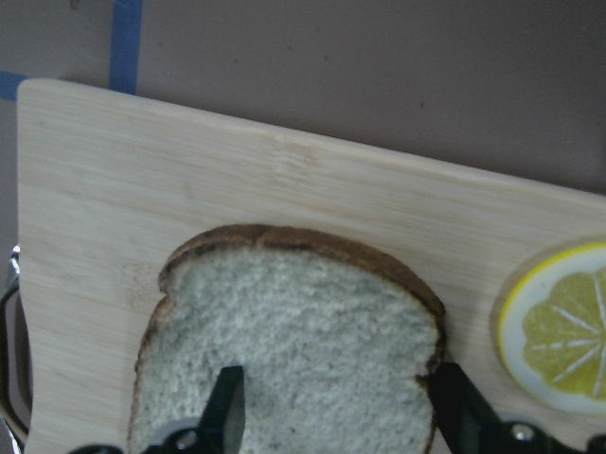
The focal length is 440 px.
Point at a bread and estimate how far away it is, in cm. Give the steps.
Location: (333, 328)
Opposite edges: (143, 339), (444, 339)
Span in the image = 444 - 143 = 301 px
Actual span ≈ 9.6 cm
Distance from the camera = focal length × actual span / span in the image = 440 × 9.6 / 301 = 14.0 cm
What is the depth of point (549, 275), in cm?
12.8
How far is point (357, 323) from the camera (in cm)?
12.9
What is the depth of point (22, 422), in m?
0.202
